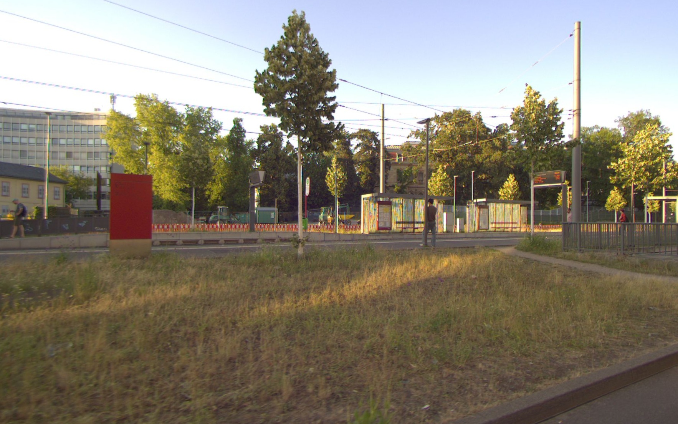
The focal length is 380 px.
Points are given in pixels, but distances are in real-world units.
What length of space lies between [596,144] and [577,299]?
86.9m

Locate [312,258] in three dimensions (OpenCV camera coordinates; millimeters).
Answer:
(-659, 1097, 9281)

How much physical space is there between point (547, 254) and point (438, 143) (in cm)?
6269

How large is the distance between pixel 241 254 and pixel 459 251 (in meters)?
7.14

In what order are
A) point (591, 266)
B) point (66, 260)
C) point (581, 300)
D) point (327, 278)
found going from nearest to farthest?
1. point (581, 300)
2. point (327, 278)
3. point (66, 260)
4. point (591, 266)

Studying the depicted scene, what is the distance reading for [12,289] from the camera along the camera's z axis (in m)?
5.84

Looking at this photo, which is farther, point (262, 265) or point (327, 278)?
point (262, 265)

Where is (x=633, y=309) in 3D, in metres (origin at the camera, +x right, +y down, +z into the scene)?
(4.78, 1.53, 6.21)

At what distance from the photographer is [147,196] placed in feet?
30.2

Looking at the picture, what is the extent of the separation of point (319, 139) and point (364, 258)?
3.23m

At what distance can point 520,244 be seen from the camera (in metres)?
14.5

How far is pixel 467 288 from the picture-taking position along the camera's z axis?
7470 millimetres

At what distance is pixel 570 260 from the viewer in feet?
39.0

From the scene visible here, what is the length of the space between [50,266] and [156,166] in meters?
50.3

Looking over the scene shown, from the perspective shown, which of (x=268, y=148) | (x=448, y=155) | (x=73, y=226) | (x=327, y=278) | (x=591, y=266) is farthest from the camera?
(x=448, y=155)

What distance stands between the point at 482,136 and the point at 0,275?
76.6 meters

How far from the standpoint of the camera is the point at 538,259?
11744 mm

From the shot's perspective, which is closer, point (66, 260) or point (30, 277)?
point (30, 277)

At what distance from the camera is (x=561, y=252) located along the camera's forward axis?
13.0 metres

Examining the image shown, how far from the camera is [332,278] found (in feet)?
25.4

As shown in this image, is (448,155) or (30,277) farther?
(448,155)

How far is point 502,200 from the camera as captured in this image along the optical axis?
35013 mm

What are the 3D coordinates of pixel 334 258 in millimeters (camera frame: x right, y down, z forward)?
(-106, 1117, 9504)
